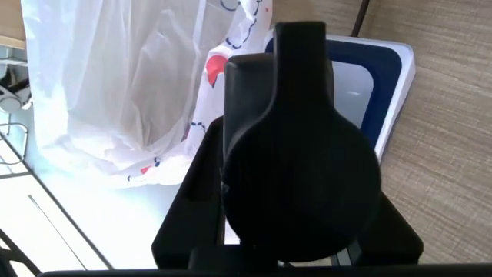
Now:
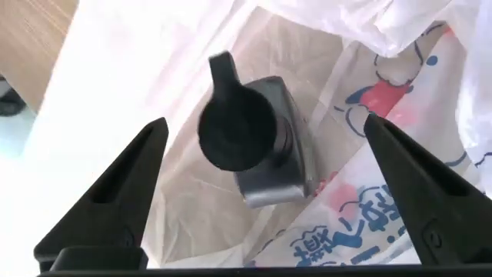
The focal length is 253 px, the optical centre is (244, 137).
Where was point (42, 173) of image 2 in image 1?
[40, 78]
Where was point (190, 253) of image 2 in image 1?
[157, 134]
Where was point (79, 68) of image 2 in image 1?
[34, 12]
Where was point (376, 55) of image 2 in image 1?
out of view
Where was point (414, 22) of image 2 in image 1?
out of view
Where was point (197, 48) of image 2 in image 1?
out of view
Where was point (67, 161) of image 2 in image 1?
[48, 68]
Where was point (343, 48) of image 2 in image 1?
out of view
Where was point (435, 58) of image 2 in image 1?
out of view
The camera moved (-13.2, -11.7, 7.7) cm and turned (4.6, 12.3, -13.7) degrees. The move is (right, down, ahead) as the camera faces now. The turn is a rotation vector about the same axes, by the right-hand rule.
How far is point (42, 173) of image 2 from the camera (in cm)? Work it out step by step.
Match in image 1: (40, 78)
Lens distortion: small
With the camera's turn undone = (40, 78) rotated by (-4.6, -12.3, 13.7) degrees = (-38, 25)
Disparity in y = 25 - 173 = -148 px
Pixels from centre = 25 - 137 = -112 px
Depth = (focal length * move down - pixels from centre * move ahead) / disparity = (253 * (-11.7) - (-112) * 7.7) / (-148) = (-2960.1 - (-862.4)) / (-148) = -2097.7 / (-148) = 14.2 cm
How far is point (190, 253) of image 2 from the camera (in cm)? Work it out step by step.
Match in image 1: (157, 134)
Lens distortion: small
With the camera's turn undone = (157, 134) rotated by (-4.6, -12.3, 13.7) degrees = (92, 125)
Disparity in y = 125 - 253 = -128 px
Pixels from centre = 125 - 137 = -12 px
Depth = (focal length * move down - pixels from centre * move ahead) / disparity = (253 * (-11.7) - (-12) * 7.7) / (-128) = (-2960.1 - (-92.4)) / (-128) = -2867.7 / (-128) = 22.4 cm
